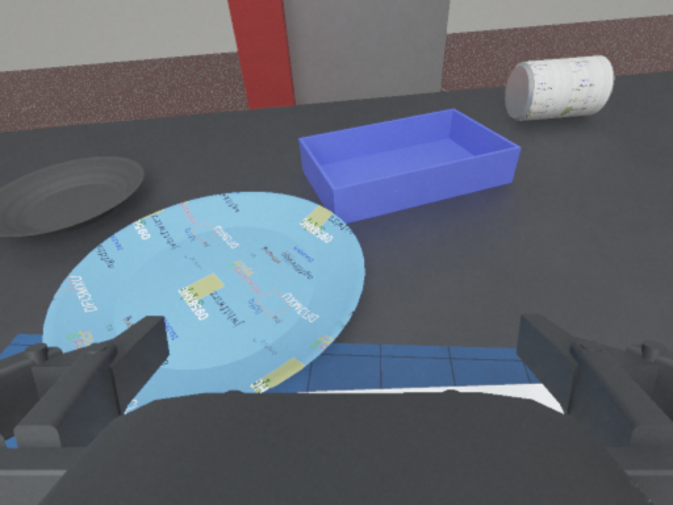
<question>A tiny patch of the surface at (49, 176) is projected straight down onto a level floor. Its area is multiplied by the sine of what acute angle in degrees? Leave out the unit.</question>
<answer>59</answer>
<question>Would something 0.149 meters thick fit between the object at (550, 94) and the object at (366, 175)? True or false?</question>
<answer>false</answer>
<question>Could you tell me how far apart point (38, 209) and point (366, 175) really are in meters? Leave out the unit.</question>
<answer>0.362</answer>
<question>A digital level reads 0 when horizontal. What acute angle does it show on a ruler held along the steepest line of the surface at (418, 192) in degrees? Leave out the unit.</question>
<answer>90</answer>
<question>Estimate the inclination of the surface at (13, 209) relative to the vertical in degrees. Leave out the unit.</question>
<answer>62</answer>
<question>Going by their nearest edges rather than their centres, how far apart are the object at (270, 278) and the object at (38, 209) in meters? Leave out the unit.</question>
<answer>0.041</answer>
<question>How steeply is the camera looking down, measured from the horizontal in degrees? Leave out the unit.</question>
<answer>40</answer>
